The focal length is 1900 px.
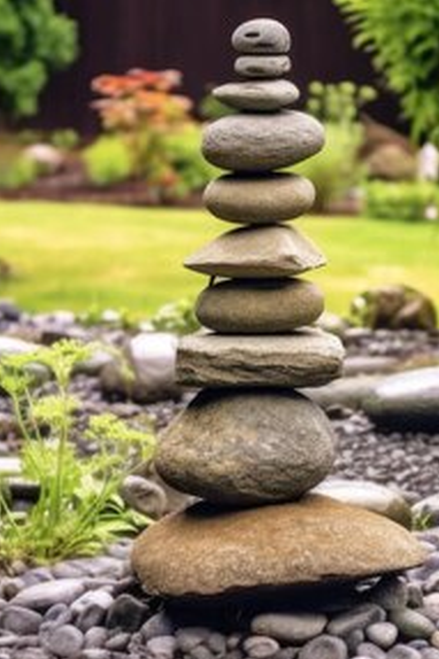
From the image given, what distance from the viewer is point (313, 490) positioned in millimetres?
5722

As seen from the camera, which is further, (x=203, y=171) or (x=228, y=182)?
(x=203, y=171)

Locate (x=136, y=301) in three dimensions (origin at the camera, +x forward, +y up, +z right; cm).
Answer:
(1128, 16, -49)

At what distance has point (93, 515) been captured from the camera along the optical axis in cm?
592

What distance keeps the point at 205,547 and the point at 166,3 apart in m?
16.6

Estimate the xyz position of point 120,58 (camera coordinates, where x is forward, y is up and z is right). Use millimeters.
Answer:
(21439, 3037, -1106)

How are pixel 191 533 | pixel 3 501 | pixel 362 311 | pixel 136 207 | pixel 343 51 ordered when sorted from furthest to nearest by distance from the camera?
pixel 343 51 → pixel 136 207 → pixel 362 311 → pixel 3 501 → pixel 191 533

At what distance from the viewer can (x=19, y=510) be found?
641cm

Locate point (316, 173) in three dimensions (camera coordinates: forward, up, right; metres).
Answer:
(16.16, 1.32, 0.82)

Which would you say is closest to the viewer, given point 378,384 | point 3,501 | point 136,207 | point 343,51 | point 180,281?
point 3,501

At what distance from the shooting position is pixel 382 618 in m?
5.15

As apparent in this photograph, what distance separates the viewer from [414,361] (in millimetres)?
8741

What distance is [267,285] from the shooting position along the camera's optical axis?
546cm

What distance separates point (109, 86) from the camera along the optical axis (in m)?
17.4

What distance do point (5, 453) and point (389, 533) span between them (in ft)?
8.40

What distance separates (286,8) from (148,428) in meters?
14.0

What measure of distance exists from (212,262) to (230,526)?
30.2 inches

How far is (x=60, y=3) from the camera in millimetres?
21440

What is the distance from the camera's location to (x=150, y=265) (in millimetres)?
12663

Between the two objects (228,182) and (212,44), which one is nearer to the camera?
(228,182)

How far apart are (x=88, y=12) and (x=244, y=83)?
1619 centimetres

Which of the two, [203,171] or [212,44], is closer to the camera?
[203,171]

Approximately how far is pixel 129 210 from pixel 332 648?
11.2 m
